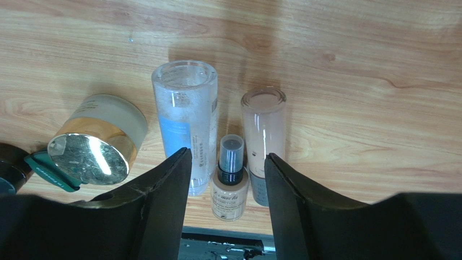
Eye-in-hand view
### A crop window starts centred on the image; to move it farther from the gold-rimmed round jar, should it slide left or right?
Right.

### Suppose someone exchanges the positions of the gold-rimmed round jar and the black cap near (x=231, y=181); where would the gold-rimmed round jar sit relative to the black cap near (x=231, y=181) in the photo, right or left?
Right.

